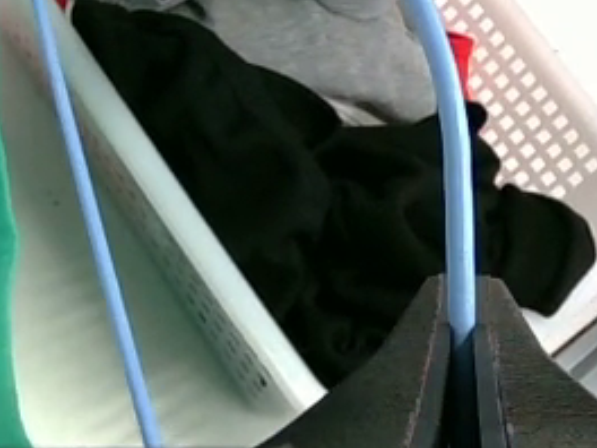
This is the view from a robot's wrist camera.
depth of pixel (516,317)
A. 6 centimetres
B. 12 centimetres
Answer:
B
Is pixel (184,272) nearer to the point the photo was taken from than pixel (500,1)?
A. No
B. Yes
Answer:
B
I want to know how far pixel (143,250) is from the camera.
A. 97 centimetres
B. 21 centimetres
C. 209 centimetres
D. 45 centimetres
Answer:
D
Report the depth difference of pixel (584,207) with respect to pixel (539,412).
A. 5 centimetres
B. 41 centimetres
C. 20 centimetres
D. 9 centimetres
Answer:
B
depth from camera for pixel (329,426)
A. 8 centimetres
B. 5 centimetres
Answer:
A
